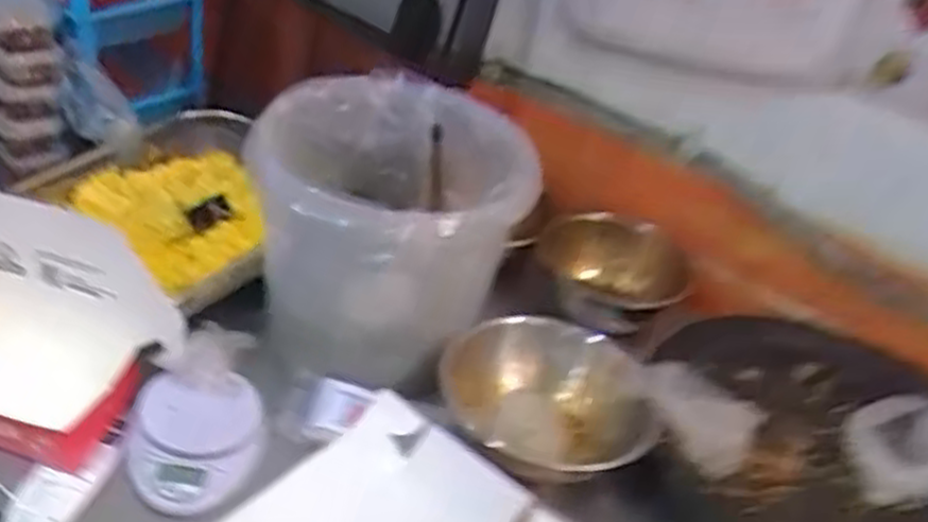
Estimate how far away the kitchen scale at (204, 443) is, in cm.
73.2
